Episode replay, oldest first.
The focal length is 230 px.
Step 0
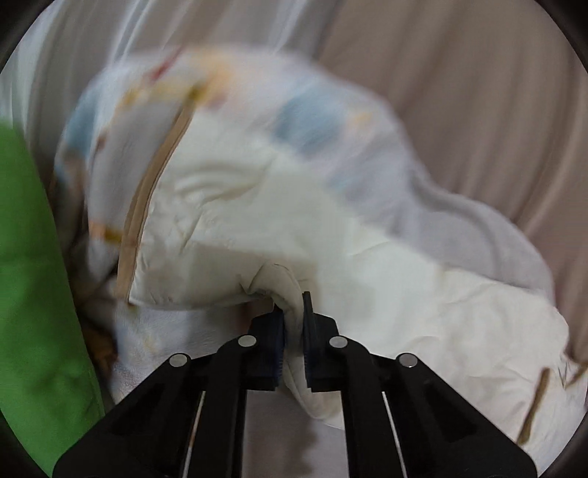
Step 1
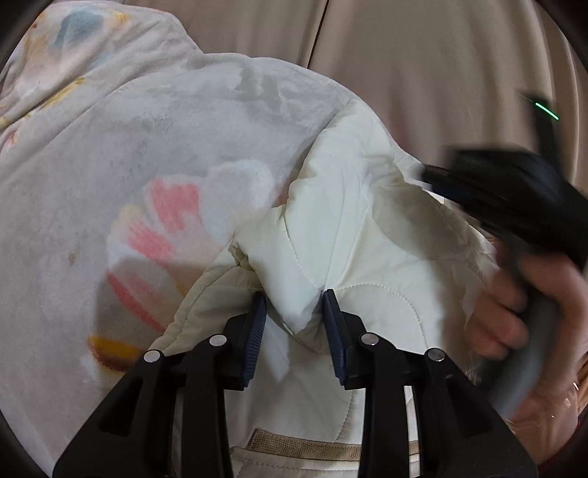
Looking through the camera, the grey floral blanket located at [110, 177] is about 4.8 in away.
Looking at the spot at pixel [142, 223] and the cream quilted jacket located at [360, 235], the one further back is the cream quilted jacket located at [360, 235].
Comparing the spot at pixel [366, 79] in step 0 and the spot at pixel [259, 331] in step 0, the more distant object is the spot at pixel [366, 79] in step 0.
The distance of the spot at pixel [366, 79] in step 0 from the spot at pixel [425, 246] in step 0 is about 10.4 in.
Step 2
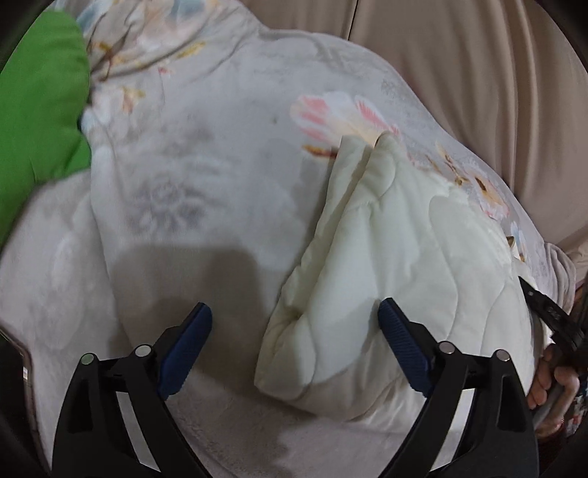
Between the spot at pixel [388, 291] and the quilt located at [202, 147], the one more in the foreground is the spot at pixel [388, 291].
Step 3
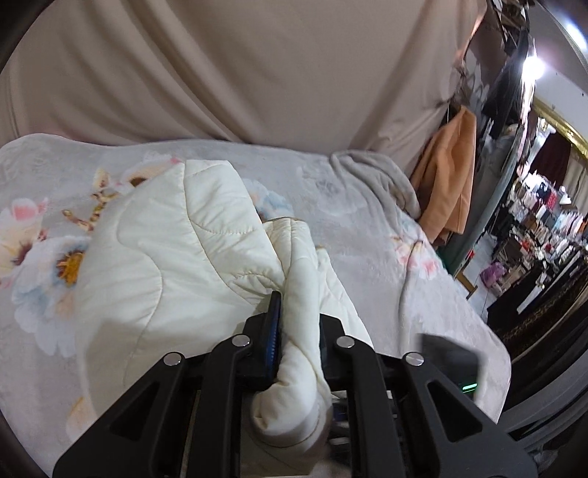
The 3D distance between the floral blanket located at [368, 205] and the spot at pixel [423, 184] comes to 12.8 in.
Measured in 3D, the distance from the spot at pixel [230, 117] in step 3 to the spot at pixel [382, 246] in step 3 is 18.8 in.
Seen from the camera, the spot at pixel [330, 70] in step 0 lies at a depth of 10.4 in.
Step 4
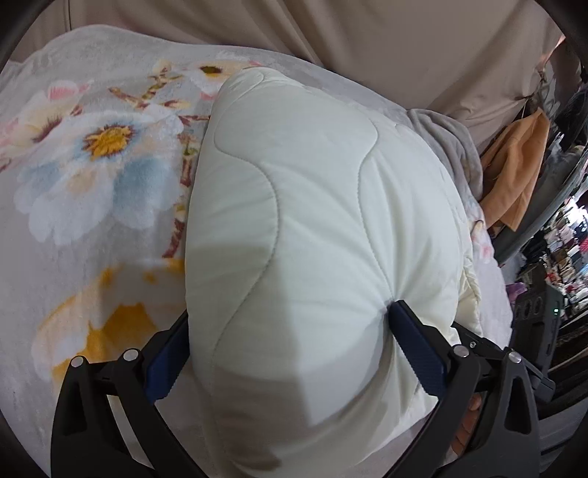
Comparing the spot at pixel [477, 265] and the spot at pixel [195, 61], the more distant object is the spot at pixel [477, 265].
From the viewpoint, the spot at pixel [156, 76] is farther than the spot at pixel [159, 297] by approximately 3.8 in.
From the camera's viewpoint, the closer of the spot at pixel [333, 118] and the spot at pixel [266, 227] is the spot at pixel [266, 227].
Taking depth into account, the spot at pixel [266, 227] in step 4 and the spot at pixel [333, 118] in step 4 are 3.3 in apart.
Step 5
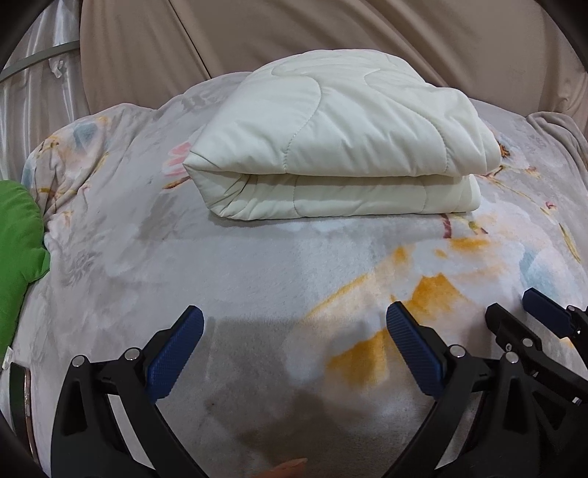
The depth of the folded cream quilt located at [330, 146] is 5.1 in.
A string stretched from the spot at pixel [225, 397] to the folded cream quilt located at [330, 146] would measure 6.2 in.
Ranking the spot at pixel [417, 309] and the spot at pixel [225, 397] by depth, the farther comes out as the spot at pixel [417, 309].
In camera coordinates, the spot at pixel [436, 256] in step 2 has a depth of 5.1 in.
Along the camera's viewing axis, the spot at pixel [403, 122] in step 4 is 18.7 in out.
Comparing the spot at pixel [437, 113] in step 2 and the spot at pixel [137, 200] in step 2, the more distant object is the spot at pixel [437, 113] in step 2.
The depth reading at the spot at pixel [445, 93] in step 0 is 8.5 in.
